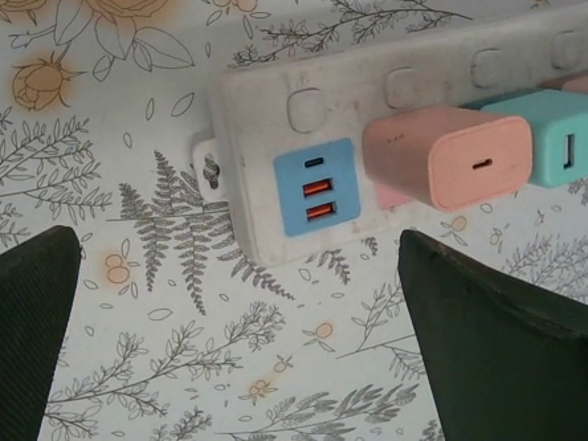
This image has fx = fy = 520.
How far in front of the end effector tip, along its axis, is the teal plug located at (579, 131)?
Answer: Roughly 0.046 metres ahead of the tips.
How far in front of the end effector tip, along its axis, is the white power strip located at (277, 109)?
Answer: Roughly 0.061 metres ahead of the tips.
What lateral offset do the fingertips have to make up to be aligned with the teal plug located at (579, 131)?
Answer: For the teal plug located at (579, 131): 0.119 metres to the right.
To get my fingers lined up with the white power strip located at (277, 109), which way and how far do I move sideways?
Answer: Around 0.015 metres to the right.
